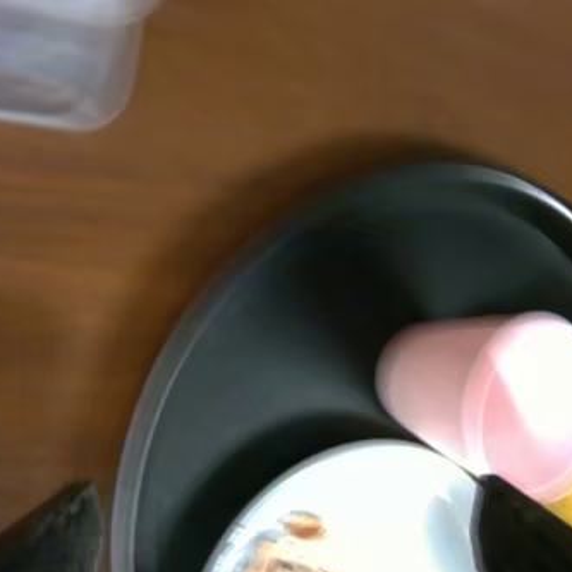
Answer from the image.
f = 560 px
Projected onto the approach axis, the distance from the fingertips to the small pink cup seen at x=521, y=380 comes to 154 mm.
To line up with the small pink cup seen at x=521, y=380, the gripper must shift right.
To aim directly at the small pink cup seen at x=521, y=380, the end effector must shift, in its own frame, down.
